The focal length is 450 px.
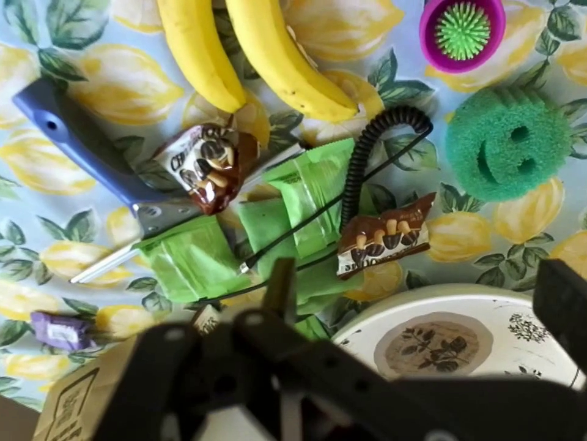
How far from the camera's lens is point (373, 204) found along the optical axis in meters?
0.433

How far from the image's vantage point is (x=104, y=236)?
1.537 ft

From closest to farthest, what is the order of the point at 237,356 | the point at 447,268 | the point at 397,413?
1. the point at 397,413
2. the point at 237,356
3. the point at 447,268

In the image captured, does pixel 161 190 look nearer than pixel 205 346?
No

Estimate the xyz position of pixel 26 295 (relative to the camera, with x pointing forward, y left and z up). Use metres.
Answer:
(0.520, 0.290, -0.082)

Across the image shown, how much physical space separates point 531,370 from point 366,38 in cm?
47.7

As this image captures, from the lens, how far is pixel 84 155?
376mm

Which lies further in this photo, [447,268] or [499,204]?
[447,268]

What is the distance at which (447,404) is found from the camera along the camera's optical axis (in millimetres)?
86

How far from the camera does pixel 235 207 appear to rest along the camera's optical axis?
17.41 inches

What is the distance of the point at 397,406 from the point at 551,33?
0.362 metres

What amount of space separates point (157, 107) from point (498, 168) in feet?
0.948

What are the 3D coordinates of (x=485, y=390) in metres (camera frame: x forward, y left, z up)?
(0.090, -0.040, -0.035)

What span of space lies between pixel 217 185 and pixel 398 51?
7.24 inches

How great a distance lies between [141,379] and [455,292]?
40.6cm

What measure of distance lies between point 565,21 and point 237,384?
14.35 inches

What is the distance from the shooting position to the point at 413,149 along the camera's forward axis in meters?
0.391

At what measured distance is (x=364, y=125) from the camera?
385 mm

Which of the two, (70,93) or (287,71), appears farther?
(70,93)

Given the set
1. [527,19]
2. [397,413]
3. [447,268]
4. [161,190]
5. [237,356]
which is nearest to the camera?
[397,413]

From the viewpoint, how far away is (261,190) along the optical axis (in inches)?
16.98

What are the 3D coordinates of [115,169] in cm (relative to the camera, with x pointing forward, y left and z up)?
(38.7, 14.6, 4.2)

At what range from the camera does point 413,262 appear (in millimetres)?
475
